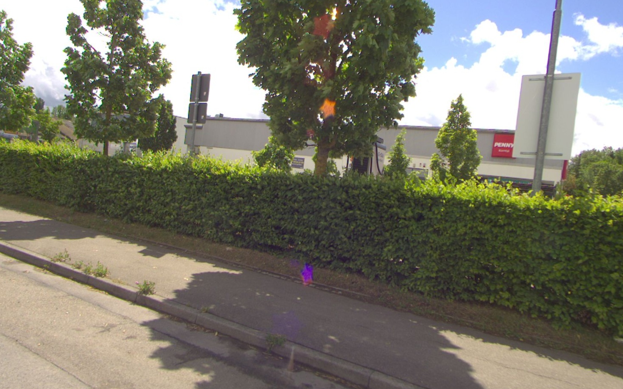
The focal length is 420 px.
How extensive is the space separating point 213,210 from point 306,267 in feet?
7.73

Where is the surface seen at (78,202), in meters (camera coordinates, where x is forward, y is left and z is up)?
(10.74, 6.03, -0.20)

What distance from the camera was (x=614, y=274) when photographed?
4998 mm

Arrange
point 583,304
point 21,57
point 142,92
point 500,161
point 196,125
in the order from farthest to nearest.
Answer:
1. point 500,161
2. point 21,57
3. point 142,92
4. point 196,125
5. point 583,304

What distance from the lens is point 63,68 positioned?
9.78 meters

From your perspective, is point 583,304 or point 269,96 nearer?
point 583,304

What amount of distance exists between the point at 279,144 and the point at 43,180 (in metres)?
7.75

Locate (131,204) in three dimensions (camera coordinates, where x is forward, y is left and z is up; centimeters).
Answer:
(951, 411, -22)

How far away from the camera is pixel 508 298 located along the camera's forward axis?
560 cm

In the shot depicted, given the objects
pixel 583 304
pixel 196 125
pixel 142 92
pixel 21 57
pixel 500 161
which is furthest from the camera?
pixel 500 161

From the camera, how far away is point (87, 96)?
10176 mm

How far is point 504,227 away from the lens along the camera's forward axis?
5.63m

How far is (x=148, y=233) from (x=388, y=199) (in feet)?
18.0

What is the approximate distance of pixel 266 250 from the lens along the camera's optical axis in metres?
7.76

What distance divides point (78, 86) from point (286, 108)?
649cm

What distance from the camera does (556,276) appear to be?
5.25 m

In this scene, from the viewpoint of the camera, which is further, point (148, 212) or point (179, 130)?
point (179, 130)

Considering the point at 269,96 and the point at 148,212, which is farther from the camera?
the point at 148,212

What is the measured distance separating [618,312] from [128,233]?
28.2 feet

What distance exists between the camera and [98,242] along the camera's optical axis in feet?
25.9

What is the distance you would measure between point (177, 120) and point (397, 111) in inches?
2498

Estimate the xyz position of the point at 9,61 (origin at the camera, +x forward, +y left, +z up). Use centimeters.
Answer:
(1401, 1023, 433)

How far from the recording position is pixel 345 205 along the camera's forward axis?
22.4ft
